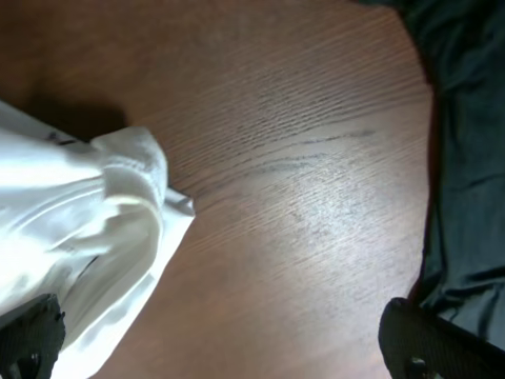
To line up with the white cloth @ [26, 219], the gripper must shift left.
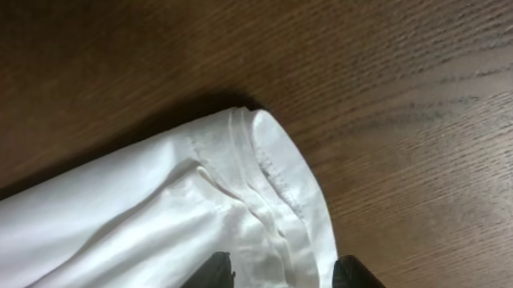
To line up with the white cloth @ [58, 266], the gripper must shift left.
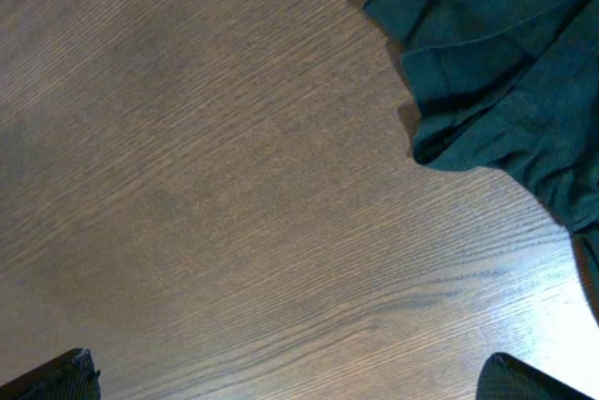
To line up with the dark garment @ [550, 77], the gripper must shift right.
